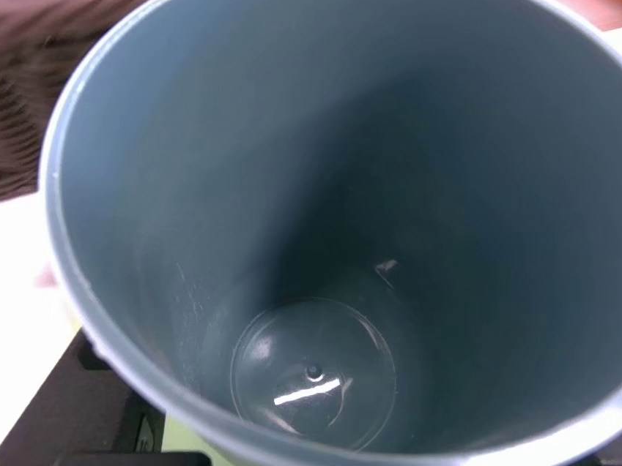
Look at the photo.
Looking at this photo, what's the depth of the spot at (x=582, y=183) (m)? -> 0.096m
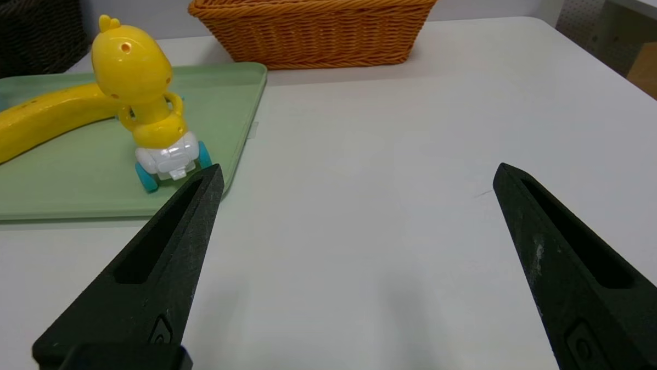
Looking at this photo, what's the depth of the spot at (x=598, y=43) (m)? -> 0.799m
